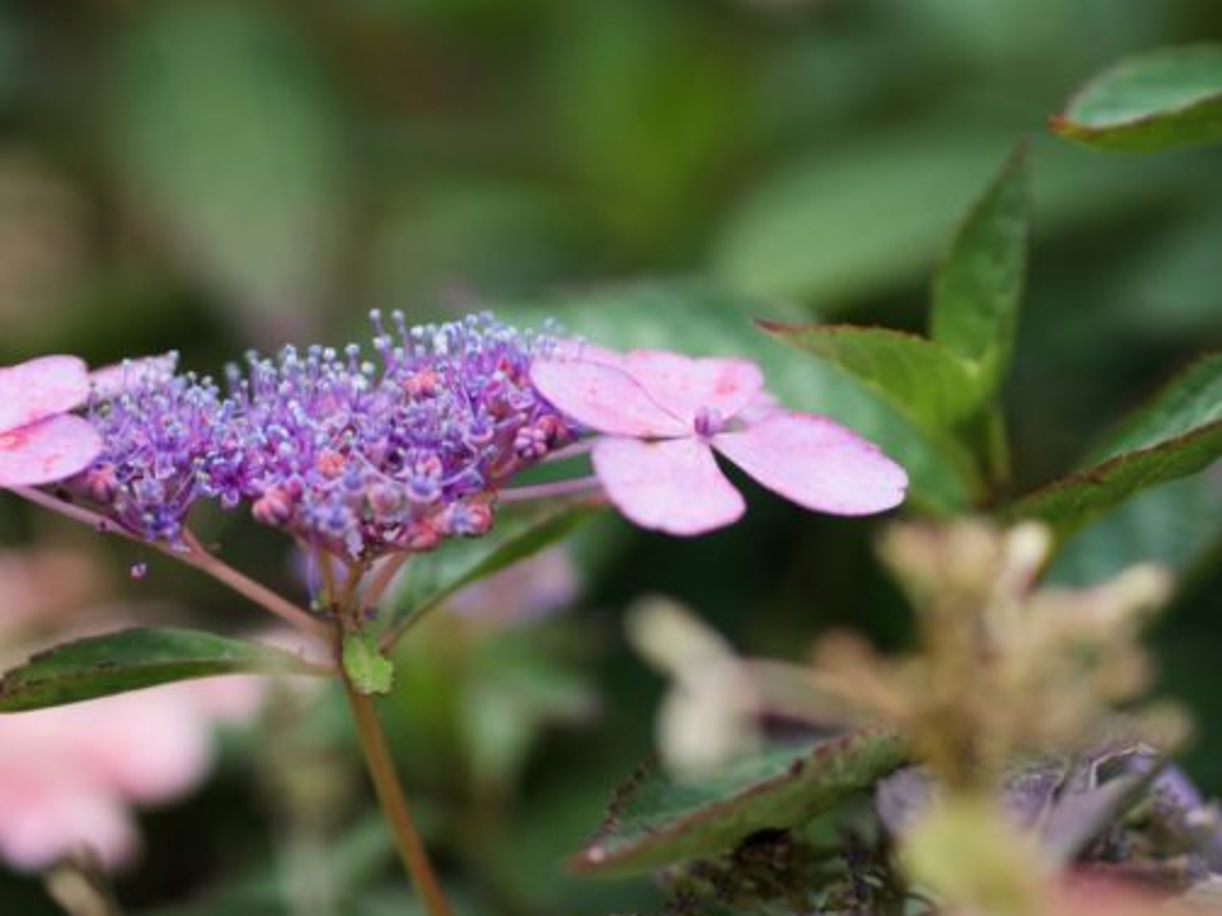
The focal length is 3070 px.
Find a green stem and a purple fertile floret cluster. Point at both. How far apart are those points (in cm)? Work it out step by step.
Green stem: at (411, 844), depth ≈ 28.3 cm
Purple fertile floret cluster: at (334, 438), depth ≈ 26.6 cm
Gap across the image ≈ 3.7 cm
Depth gap = 28.3 − 26.6 = 1.7 cm
Total distance = √(gap across the image² + depth gap²) = √(3.7² + 1.7²) = 4.1 cm
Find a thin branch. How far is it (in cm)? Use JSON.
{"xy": [183, 557], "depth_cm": 27.4}
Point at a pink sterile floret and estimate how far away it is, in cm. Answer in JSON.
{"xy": [703, 423], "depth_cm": 26.0}
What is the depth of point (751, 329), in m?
0.333
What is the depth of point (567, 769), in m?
0.416
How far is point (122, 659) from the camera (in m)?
0.272
